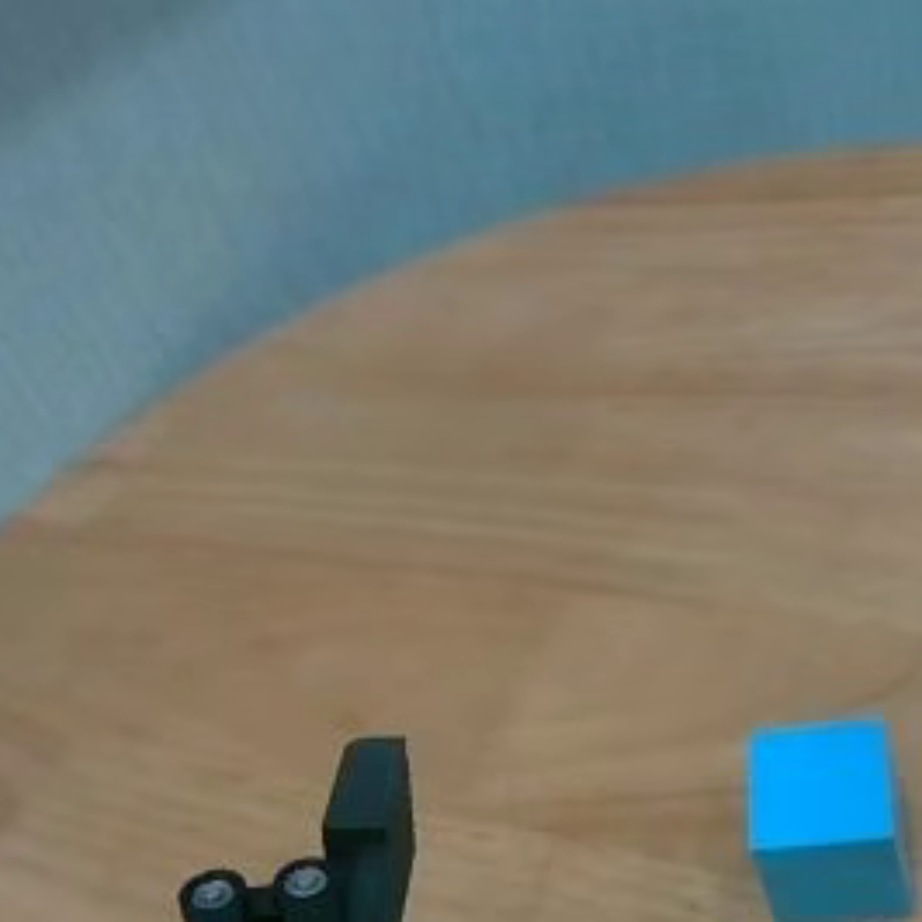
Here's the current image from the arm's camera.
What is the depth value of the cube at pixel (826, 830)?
About 277 millimetres.
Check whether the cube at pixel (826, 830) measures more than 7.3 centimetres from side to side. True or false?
False
